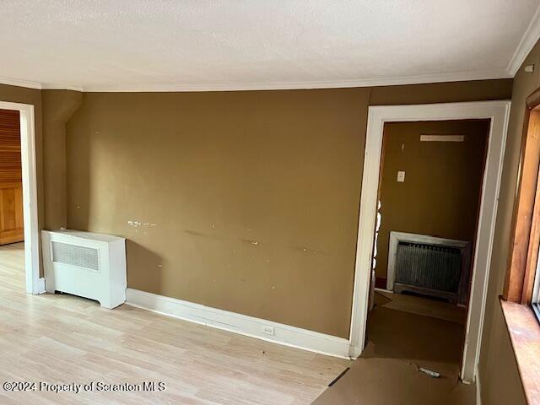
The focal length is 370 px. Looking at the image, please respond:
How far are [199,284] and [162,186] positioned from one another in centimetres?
101

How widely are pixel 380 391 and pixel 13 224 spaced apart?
5866mm

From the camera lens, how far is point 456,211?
13.1 ft

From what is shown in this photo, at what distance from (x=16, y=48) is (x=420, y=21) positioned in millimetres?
2290

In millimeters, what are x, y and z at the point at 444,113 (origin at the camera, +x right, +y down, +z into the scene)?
(1189, -607, 2555)

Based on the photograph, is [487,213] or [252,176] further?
[252,176]

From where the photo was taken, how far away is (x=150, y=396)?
2.47m

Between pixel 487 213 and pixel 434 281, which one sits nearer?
pixel 487 213

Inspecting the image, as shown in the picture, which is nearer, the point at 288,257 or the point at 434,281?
the point at 288,257

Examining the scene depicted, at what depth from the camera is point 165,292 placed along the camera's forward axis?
3.72m

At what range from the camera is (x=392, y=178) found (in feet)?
14.2

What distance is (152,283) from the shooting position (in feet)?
12.4

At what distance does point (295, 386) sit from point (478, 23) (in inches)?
95.2

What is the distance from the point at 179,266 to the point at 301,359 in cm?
144

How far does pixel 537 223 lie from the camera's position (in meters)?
1.67

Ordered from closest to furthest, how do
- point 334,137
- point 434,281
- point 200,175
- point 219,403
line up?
point 219,403
point 334,137
point 200,175
point 434,281

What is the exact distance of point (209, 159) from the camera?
337 cm

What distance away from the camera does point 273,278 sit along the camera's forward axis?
10.6ft

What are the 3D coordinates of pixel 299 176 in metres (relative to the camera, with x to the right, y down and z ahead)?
(0.24, -0.21, 3.04)

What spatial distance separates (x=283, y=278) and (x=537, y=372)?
2102 millimetres

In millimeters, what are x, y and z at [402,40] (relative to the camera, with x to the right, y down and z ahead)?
(631, -777, 1790)

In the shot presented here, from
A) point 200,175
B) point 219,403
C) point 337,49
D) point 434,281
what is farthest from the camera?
point 434,281

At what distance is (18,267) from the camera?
15.9 ft
